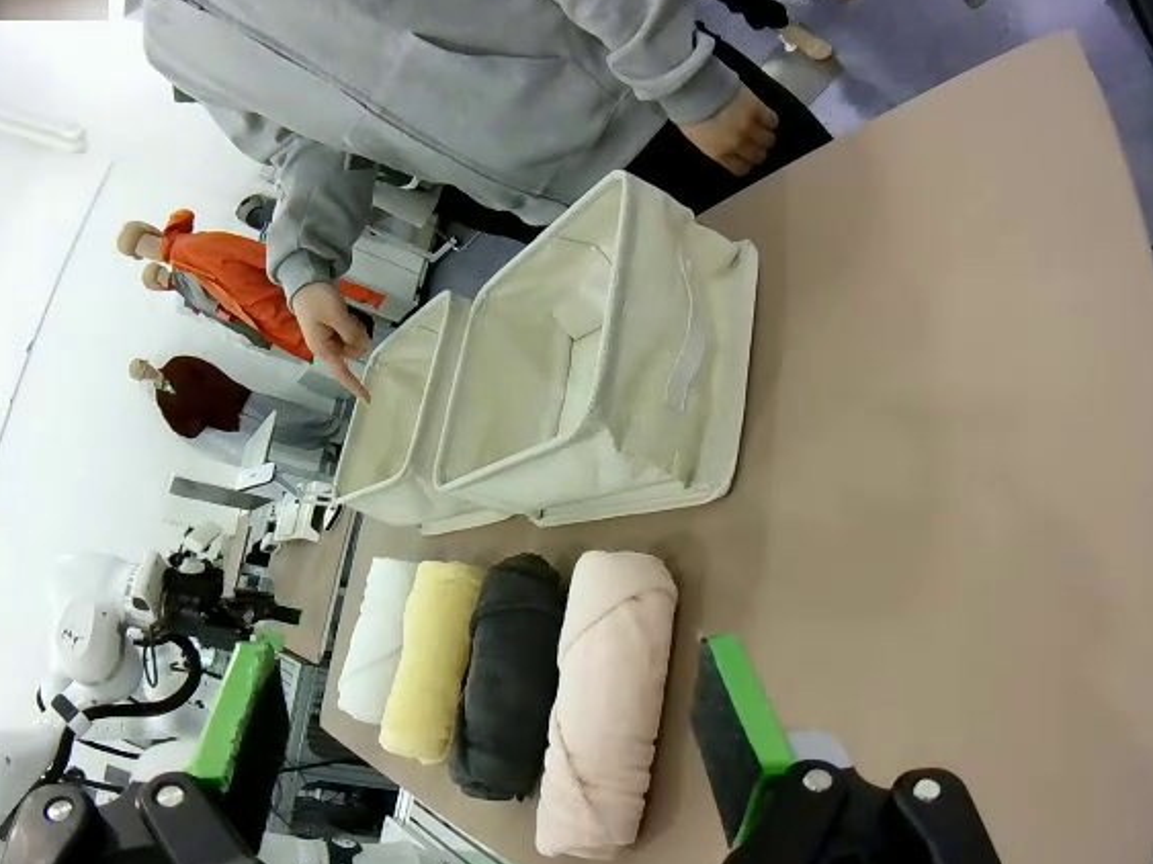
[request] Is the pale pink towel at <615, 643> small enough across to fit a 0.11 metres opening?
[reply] yes
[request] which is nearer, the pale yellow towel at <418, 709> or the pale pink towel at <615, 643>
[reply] the pale pink towel
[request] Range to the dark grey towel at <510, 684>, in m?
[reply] about 0.585 metres
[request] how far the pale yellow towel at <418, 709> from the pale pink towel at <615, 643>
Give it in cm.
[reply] about 32.1 centimetres
